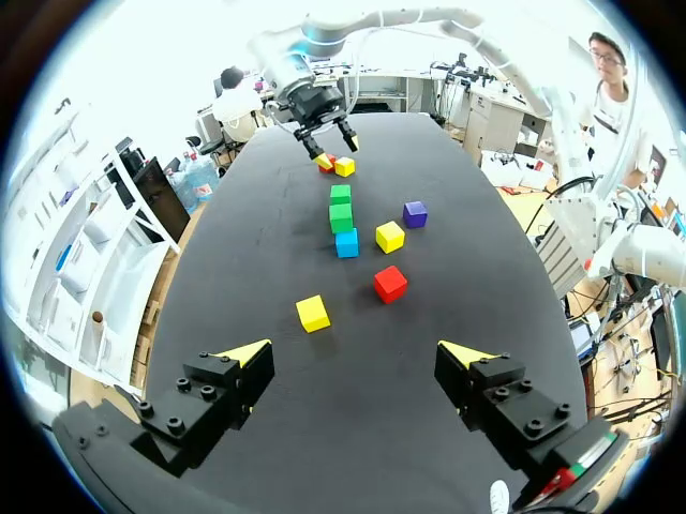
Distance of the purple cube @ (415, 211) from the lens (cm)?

34.1

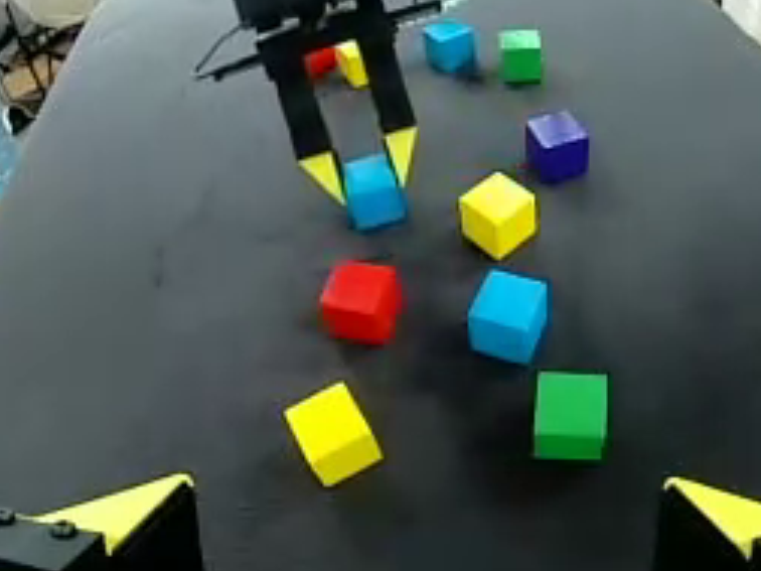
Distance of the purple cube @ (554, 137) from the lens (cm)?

37.6

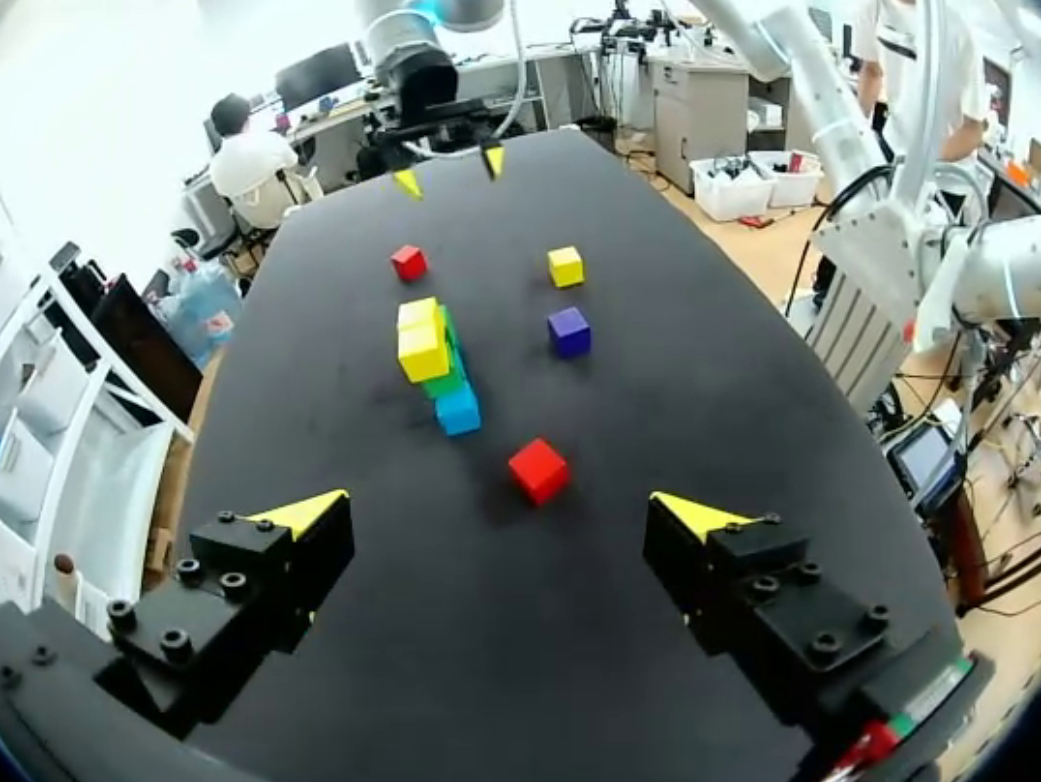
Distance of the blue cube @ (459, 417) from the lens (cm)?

32.6

